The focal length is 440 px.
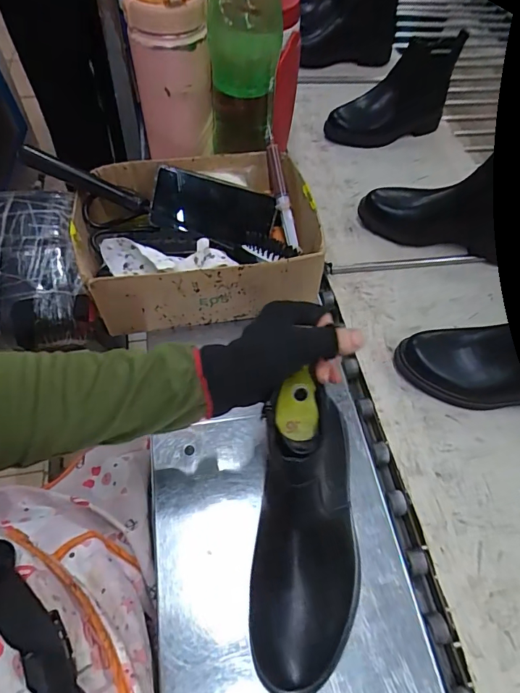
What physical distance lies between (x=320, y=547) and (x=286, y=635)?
0.227ft

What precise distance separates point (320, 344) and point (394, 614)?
259mm

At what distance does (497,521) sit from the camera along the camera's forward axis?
46.4 centimetres

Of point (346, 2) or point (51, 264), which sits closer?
point (51, 264)

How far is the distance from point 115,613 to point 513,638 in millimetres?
362

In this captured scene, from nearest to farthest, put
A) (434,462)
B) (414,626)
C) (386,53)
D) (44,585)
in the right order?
(44,585) < (414,626) < (434,462) < (386,53)

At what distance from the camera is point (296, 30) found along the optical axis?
603mm

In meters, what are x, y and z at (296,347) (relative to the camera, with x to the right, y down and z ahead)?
(0.028, 0.001, 0.331)

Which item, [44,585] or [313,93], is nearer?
[44,585]

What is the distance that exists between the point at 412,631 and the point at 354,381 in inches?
10.87

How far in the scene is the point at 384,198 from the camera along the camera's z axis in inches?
25.91

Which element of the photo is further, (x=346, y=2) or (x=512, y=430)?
(x=346, y=2)

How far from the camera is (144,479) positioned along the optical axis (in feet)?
1.51

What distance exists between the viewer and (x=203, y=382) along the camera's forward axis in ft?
1.04

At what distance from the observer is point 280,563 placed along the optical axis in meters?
0.34

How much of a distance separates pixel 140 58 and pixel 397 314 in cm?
46.1

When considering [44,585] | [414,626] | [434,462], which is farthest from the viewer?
[434,462]

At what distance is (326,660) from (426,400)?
311 millimetres

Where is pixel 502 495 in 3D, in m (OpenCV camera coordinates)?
(0.267, 0.165, 0.480)

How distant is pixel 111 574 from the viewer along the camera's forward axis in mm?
363

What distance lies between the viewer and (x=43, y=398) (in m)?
0.30

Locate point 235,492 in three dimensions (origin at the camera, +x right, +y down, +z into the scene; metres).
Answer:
(-0.026, 0.150, 0.446)

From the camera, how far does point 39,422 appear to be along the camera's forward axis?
1.003 feet
